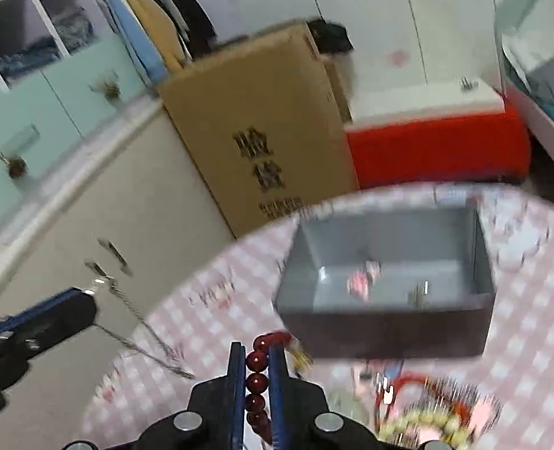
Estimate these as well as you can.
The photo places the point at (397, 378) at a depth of 0.224 m.
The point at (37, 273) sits 0.585 m from the camera.
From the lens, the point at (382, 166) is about 1.385 m away.
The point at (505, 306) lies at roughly 0.231 m from the camera.
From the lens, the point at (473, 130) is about 1.183 m away.
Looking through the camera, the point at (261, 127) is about 1.003 m away.
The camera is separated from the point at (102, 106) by 0.915 m.
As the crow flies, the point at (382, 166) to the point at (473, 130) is 0.409 m.
